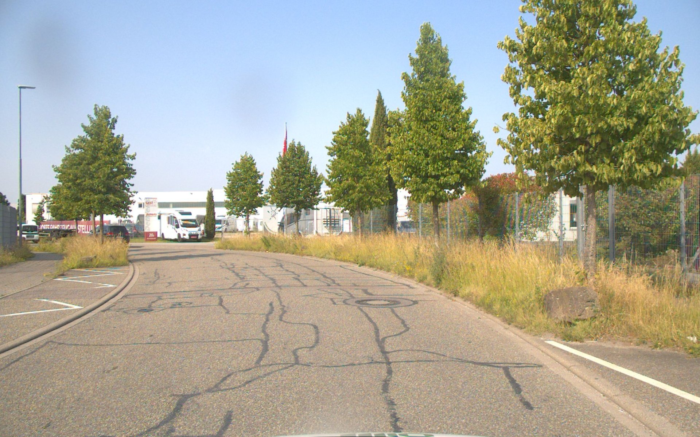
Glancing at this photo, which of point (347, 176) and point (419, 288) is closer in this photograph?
point (419, 288)

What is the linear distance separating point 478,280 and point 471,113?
21.9 feet

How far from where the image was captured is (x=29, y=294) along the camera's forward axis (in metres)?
12.2

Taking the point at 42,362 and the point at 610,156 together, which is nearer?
the point at 42,362

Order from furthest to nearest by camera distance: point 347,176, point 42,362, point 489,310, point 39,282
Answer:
1. point 347,176
2. point 39,282
3. point 489,310
4. point 42,362

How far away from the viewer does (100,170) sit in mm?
22446

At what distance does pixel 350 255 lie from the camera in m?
22.0

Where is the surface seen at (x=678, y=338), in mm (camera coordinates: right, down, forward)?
(3669, 1342, 6684)

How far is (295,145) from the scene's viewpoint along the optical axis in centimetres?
3114

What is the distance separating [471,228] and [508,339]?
14.5 m

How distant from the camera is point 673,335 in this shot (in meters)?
6.71

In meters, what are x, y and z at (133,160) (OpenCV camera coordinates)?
(-8.58, -2.01, 22.76)

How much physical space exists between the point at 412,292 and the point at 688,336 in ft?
20.6

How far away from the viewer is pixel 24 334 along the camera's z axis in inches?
323

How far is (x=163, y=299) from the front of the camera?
11885 millimetres

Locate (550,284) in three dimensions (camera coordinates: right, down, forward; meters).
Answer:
(3.01, 1.03, 9.10)

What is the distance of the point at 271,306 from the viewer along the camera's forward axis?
1036cm

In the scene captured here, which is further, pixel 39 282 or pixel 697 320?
pixel 39 282

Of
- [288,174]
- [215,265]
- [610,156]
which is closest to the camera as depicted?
[610,156]

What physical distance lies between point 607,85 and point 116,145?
1945 centimetres

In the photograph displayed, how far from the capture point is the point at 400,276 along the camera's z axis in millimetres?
15563

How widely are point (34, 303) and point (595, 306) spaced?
9.73m

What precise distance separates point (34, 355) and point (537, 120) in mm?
7408
